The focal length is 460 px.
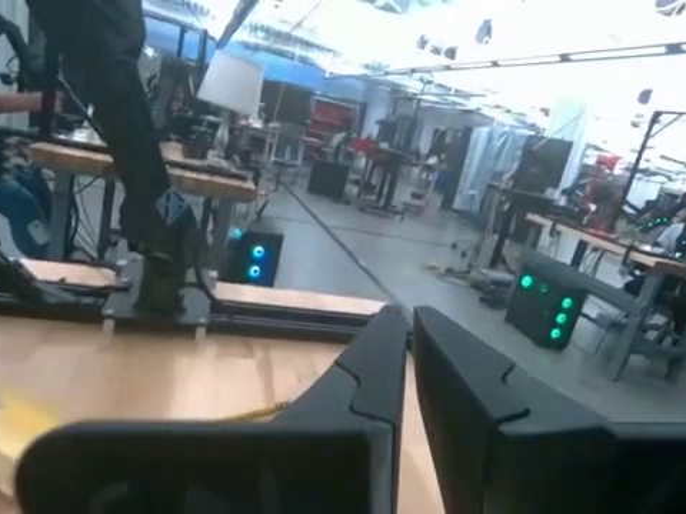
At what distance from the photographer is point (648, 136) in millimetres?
3604

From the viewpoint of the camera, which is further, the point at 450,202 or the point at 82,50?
the point at 450,202

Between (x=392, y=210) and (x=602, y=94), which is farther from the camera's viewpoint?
(x=392, y=210)

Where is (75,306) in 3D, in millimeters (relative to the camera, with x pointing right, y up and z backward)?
(-323, -59, -567)

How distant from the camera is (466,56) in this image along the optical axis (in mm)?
4979

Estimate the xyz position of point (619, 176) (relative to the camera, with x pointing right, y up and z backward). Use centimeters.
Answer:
(216.0, 63.1, -354.2)

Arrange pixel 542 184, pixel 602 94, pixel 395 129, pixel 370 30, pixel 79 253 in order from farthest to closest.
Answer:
1. pixel 395 129
2. pixel 370 30
3. pixel 602 94
4. pixel 542 184
5. pixel 79 253

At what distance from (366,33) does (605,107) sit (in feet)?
8.279

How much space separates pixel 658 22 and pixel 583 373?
316.9 centimetres

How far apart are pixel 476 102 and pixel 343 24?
1.669 m

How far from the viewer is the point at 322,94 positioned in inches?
200.50

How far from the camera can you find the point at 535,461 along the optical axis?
1.87 inches

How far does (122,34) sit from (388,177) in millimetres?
5115

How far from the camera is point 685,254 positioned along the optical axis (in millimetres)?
2874

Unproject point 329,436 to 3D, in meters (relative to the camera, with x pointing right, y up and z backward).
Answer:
(-0.001, -0.013, -0.035)

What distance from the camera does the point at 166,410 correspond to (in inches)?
17.88

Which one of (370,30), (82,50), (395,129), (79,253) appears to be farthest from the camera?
(395,129)

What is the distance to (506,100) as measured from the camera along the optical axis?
498.2 centimetres

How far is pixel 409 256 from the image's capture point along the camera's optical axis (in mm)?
4704

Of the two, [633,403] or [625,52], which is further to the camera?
[625,52]

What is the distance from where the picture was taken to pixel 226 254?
258.7cm

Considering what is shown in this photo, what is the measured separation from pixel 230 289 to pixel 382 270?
10.806ft

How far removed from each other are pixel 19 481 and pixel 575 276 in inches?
139.03
